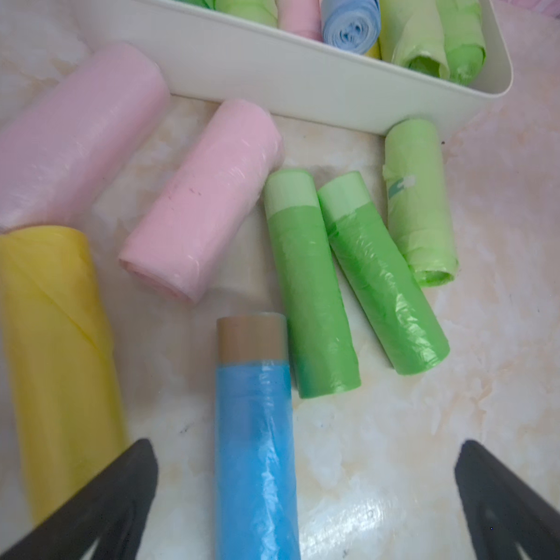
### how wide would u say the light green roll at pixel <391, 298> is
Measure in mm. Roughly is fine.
42 mm

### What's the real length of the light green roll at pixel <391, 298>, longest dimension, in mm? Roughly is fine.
143 mm

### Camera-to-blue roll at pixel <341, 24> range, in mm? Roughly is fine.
235 mm

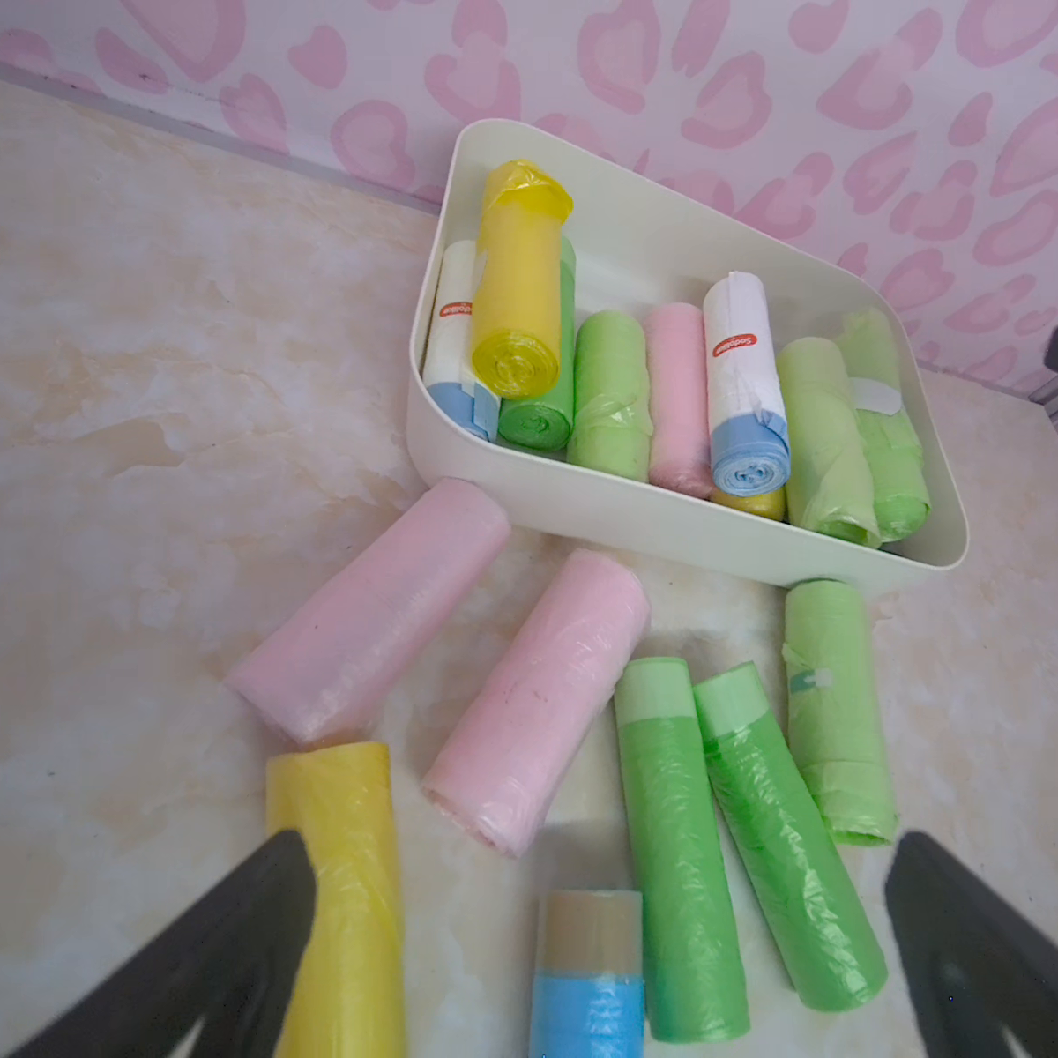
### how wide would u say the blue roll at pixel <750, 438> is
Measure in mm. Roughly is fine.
43 mm

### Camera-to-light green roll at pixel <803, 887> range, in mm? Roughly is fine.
276 mm

